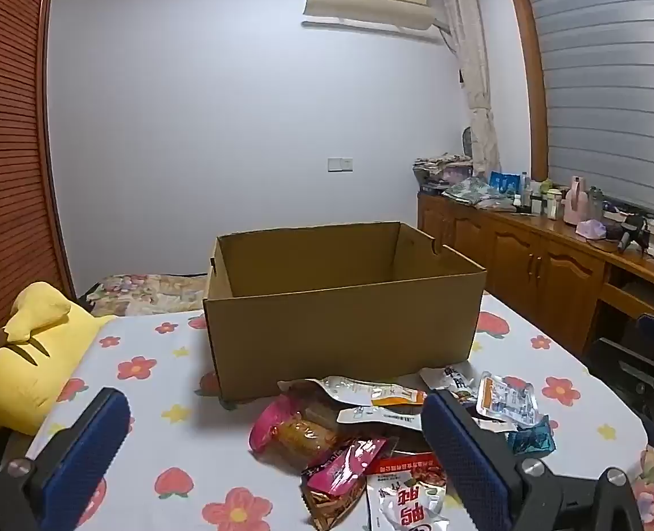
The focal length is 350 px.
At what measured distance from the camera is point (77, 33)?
4.841ft

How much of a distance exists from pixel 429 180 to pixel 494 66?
963 mm

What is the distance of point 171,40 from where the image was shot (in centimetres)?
171.0

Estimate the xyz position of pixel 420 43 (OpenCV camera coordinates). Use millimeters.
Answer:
(740, -1624, 2128)

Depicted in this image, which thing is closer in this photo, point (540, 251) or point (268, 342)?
point (268, 342)

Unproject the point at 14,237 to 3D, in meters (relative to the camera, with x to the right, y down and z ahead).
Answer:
(-0.936, -0.107, 0.745)

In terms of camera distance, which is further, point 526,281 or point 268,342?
point 526,281

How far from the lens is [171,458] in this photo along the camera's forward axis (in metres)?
0.261

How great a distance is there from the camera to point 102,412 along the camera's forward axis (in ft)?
0.254

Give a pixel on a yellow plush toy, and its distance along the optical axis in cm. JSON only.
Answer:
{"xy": [24, 363], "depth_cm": 43.6}

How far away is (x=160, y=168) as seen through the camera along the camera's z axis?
195.4 centimetres

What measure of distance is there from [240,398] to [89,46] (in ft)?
7.963

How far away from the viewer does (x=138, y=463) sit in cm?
24.9

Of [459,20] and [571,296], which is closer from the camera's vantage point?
[571,296]

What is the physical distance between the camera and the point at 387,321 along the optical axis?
35.4 cm

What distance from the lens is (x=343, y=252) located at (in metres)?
0.570

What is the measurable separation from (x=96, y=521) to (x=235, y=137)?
7.029 ft

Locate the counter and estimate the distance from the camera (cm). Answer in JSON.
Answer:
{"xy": [178, 368], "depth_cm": 39.5}

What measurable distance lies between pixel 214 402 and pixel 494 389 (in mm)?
307

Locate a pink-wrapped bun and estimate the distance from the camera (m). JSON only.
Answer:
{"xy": [291, 428], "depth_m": 0.271}
